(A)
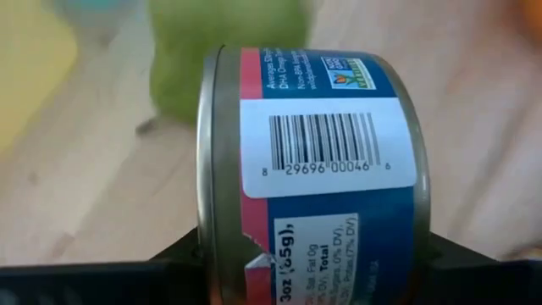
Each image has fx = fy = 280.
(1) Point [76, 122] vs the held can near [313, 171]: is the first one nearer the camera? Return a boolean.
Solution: false
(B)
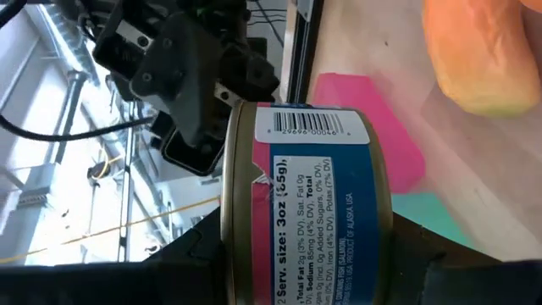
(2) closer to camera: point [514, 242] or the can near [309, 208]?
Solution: can near [309, 208]
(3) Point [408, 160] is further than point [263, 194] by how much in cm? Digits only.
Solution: 25.1
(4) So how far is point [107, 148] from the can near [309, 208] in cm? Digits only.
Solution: 397.1
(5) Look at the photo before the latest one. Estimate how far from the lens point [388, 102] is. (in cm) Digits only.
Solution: 6.6
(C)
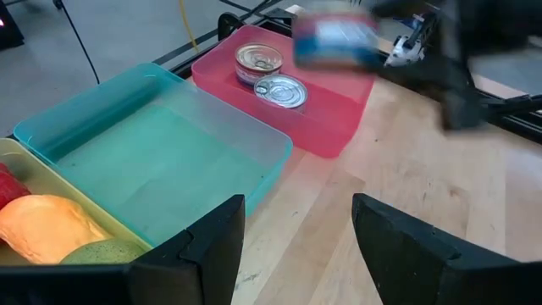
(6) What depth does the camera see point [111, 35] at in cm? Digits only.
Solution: 204.0
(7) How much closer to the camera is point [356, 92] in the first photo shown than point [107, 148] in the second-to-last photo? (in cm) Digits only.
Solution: 337.0
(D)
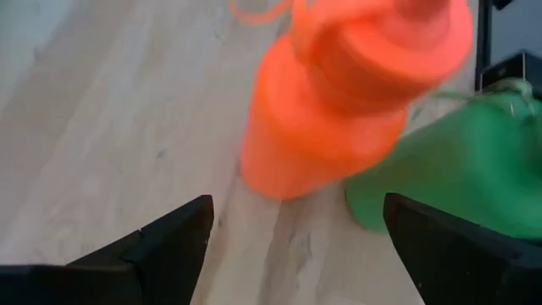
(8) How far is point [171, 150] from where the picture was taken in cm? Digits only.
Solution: 22.7
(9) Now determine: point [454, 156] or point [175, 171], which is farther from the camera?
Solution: point [175, 171]
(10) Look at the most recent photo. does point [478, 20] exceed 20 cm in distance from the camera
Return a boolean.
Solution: true
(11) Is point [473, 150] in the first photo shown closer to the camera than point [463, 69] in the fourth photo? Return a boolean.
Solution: true
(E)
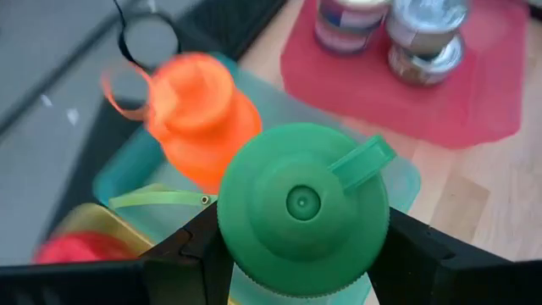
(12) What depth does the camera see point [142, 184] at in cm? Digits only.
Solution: 29.8
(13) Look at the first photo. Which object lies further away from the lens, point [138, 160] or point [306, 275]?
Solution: point [138, 160]
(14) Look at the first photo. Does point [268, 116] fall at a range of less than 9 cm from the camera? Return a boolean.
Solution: true
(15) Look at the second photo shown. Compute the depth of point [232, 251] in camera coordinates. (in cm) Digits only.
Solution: 6.8
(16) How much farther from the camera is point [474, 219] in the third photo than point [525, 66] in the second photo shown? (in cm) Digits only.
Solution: 19.2
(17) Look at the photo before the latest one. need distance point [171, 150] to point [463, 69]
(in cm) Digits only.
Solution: 33.4
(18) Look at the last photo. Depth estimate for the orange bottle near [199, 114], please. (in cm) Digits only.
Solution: 16.2
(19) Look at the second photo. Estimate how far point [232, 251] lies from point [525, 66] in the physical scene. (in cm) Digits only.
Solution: 21.6
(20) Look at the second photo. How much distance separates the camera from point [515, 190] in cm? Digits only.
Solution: 21.9
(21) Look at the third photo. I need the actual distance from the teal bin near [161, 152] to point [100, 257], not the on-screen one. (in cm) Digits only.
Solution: 19.3
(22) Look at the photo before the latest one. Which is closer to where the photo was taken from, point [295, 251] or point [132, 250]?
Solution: point [132, 250]
